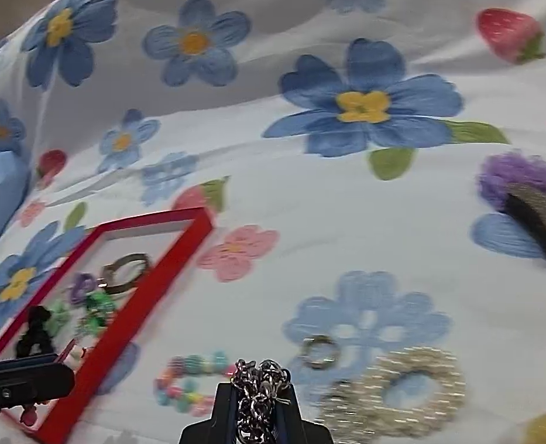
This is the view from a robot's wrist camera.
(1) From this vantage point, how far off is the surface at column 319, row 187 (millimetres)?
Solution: The depth is 380 mm.
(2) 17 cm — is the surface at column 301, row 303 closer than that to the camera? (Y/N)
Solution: N
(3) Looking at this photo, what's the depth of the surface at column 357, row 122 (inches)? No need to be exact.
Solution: Roughly 19 in.
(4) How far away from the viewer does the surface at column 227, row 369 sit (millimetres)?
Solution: Maybe 229 mm.
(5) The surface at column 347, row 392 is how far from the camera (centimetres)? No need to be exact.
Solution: The depth is 19 cm.
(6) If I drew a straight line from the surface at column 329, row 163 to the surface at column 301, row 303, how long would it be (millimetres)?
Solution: Best guess: 202 mm.
